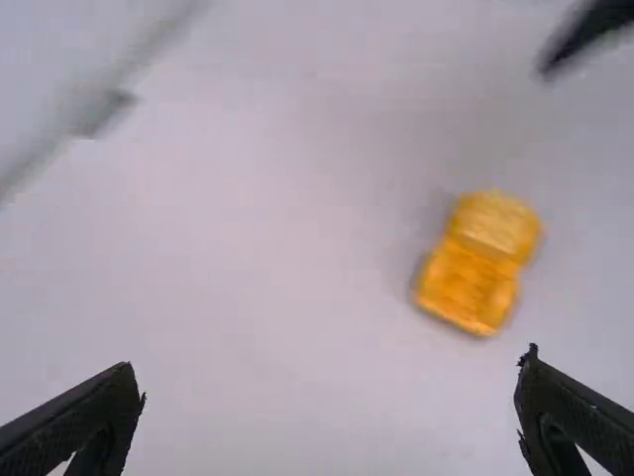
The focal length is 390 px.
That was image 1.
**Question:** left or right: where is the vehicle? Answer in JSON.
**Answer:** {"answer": "right"}

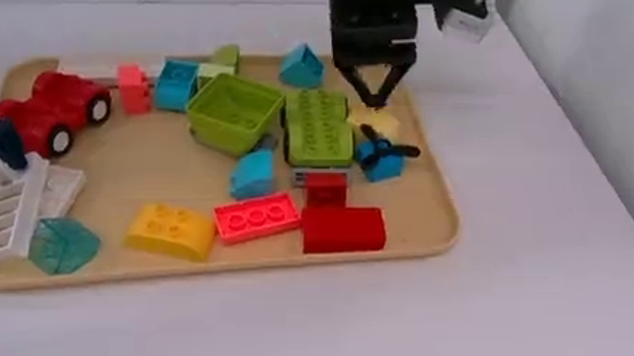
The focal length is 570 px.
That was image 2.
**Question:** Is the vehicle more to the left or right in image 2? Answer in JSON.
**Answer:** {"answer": "left"}

